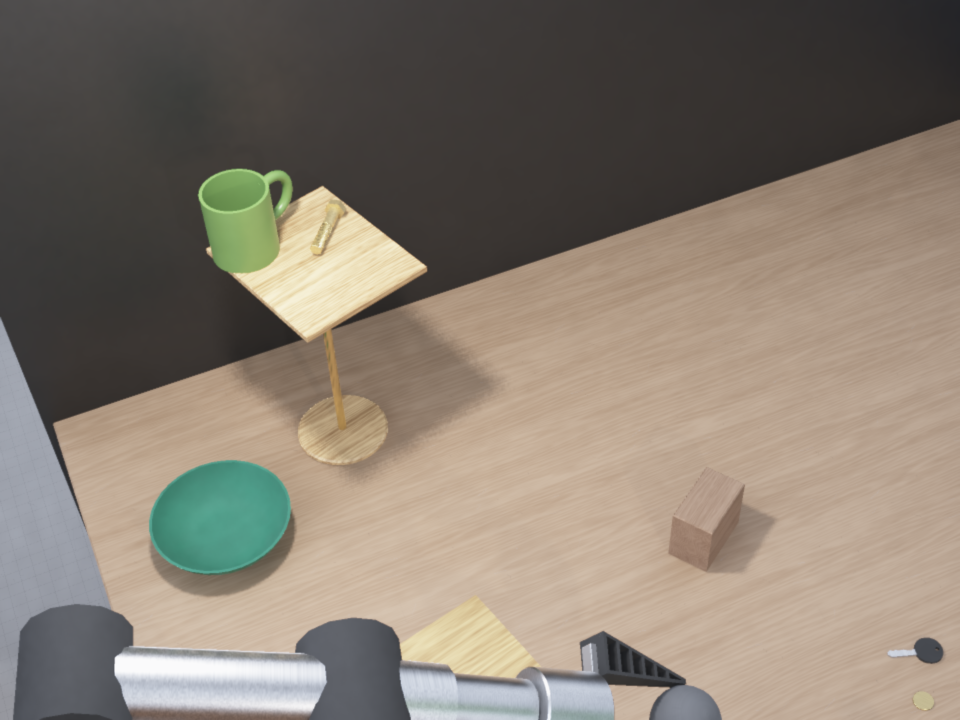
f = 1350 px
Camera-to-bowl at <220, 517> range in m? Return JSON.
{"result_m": 1.46}

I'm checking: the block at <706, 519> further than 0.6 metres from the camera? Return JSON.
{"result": true}

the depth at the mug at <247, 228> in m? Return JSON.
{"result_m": 1.30}

